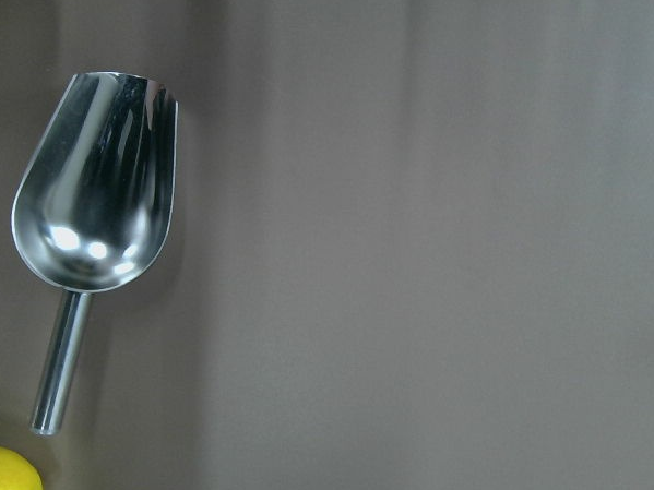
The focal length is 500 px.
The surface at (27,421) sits 15 in from the camera.
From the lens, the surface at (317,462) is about 15 in away.
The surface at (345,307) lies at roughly 15 in from the camera.
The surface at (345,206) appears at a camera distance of 14 in.
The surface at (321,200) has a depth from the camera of 14 in.
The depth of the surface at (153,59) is 14 in.
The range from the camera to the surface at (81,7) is 13 in.
